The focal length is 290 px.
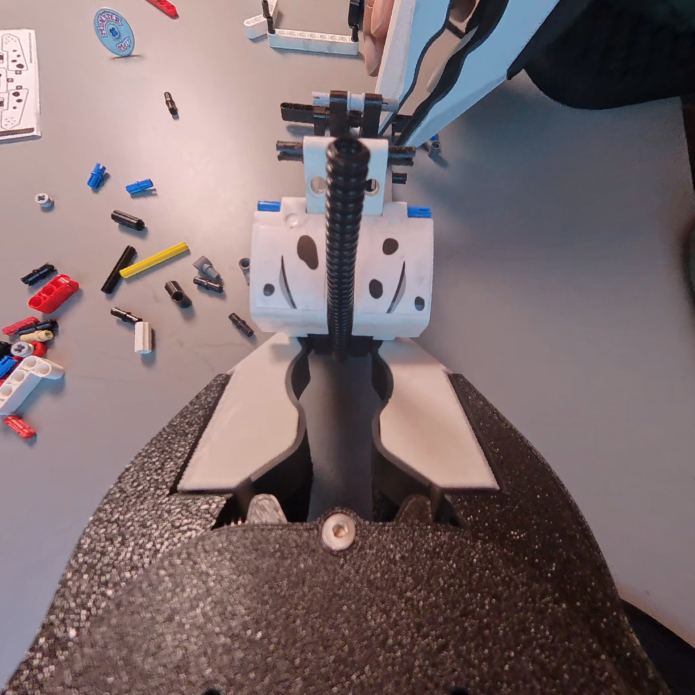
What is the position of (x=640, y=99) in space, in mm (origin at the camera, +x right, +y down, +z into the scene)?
(236, -200, 235)

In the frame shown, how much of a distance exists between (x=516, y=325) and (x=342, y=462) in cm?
13.1

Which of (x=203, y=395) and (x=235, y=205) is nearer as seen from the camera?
(x=203, y=395)

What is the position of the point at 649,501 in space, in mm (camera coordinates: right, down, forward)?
(159, 81, 154)

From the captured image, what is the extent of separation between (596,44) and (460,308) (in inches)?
9.74

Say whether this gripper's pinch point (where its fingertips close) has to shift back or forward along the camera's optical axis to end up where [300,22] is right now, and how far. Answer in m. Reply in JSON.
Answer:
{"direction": "forward", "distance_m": 0.089}

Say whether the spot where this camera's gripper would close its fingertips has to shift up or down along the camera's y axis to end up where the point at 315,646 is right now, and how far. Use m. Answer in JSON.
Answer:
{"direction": "down", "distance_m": 0.055}

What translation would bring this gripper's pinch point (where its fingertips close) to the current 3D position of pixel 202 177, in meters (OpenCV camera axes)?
(-0.096, -0.098, 0.041)

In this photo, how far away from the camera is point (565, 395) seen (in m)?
0.168

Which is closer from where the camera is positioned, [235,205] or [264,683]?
[264,683]

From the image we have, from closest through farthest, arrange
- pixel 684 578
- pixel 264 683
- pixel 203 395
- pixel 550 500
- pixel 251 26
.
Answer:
1. pixel 264 683
2. pixel 550 500
3. pixel 203 395
4. pixel 684 578
5. pixel 251 26

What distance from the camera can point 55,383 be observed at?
15.2 cm

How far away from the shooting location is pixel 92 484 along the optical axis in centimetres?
14.1

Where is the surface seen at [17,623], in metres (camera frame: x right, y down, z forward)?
(-0.140, 0.118, 0.124)

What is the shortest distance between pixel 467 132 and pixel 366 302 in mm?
214

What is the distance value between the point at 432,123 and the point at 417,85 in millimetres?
118

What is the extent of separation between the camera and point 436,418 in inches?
3.14

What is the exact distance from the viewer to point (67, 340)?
159mm

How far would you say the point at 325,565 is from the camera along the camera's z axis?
4.8 cm

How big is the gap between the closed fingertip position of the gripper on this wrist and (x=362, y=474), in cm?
8.0

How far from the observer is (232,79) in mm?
219

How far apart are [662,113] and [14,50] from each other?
499 millimetres

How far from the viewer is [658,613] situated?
0.140m

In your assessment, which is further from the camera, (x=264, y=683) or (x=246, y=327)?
(x=246, y=327)

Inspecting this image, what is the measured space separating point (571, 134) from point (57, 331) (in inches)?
14.65

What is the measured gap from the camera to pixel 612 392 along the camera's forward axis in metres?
0.169

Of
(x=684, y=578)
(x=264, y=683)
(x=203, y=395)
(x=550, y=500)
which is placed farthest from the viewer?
(x=684, y=578)
